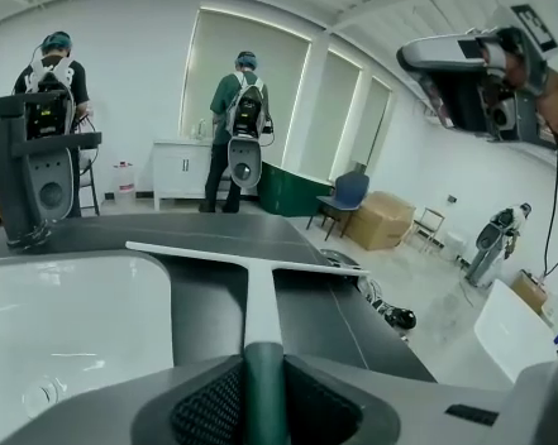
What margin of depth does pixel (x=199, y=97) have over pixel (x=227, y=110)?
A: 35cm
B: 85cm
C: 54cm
C: 54cm
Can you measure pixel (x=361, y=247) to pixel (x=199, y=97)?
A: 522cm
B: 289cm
B: 289cm
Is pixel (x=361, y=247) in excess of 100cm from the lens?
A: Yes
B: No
A: Yes
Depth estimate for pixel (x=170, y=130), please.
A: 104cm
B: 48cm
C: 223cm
C: 223cm
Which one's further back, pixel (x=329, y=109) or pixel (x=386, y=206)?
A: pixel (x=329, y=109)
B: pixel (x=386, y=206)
A: pixel (x=329, y=109)
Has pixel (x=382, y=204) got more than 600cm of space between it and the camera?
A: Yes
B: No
B: No
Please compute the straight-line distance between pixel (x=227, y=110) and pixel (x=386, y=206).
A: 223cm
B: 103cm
A: 223cm
